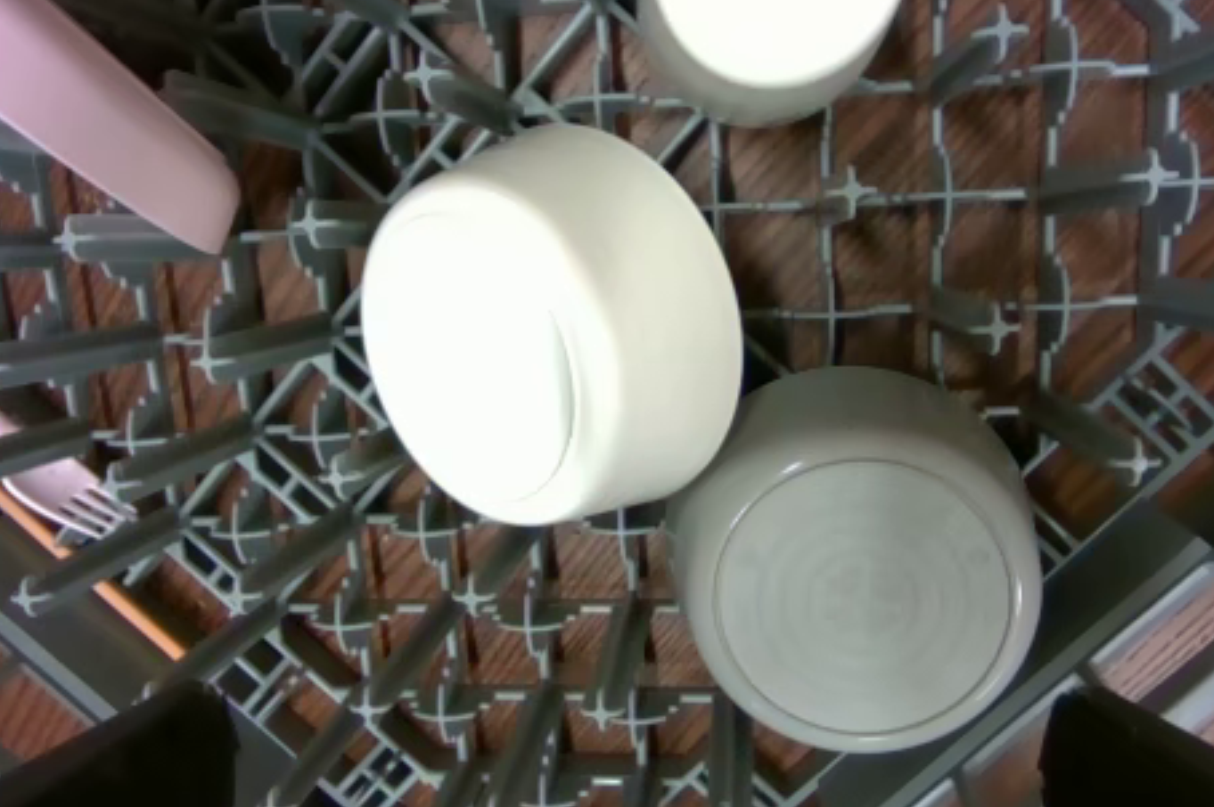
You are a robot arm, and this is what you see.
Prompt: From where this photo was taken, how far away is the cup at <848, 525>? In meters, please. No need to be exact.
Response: About 0.24 m.

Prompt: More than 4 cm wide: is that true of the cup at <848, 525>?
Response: yes

